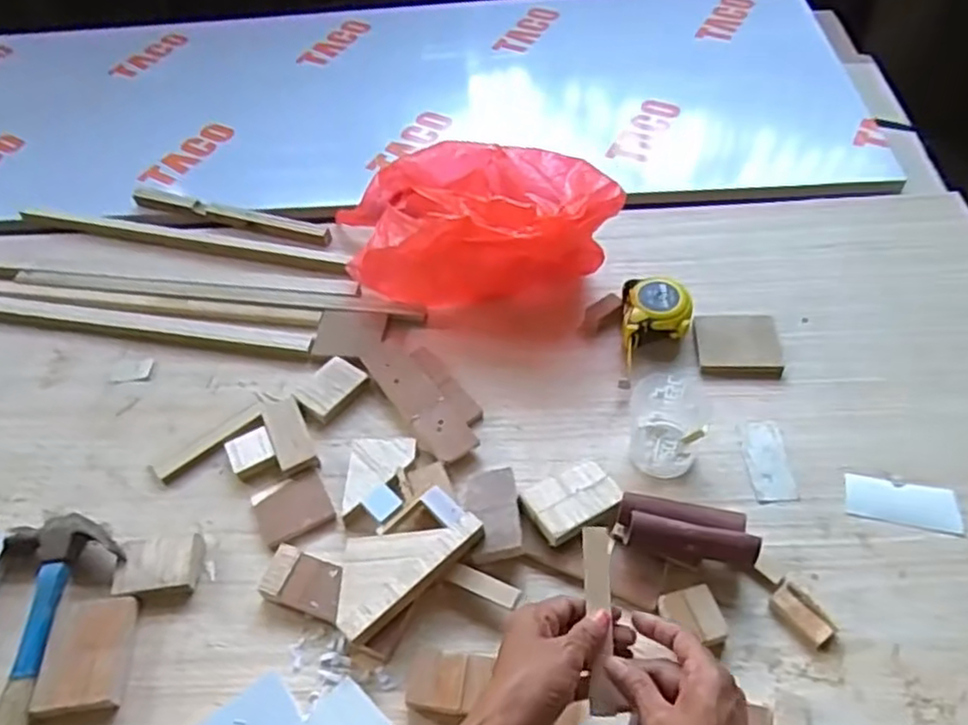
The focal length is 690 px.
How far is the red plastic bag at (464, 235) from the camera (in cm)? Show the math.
Opposite edges: (351, 261), (624, 204)
Real size ≈ 31.0 cm
Apparent size = √((624 − 351)² + (261 − 204)²) = 279 px
Distance = focal length × real size ÷ apparent size = 690 × 31.0 ÷ 279 = 76.7 cm
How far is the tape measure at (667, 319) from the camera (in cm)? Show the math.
Opposite edges: (629, 280), (629, 385)
Real size ≈ 10.7 cm
Apparent size = 385 − 280 = 105 px
Distance = focal length × real size ÷ apparent size = 690 × 10.7 ÷ 105 = 70.3 cm
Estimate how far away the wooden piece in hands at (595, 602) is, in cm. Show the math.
Opposite edges: (600, 526), (608, 715)
Real size ≈ 12.4 cm
Apparent size = √((608 − 600)² + (715 − 526)²) = 189 px
Distance = focal length × real size ÷ apparent size = 690 × 12.4 ÷ 189 = 45.3 cm
